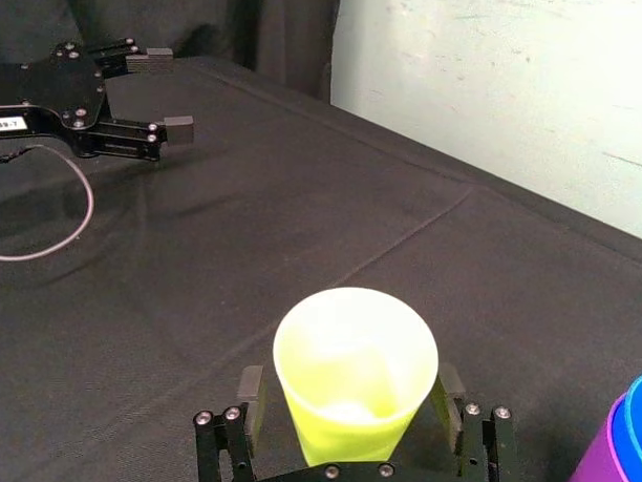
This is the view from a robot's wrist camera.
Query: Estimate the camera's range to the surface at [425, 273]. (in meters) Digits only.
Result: 0.314
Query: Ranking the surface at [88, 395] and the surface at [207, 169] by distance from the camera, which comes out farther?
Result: surface at [207, 169]
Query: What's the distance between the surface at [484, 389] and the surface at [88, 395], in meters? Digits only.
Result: 0.227
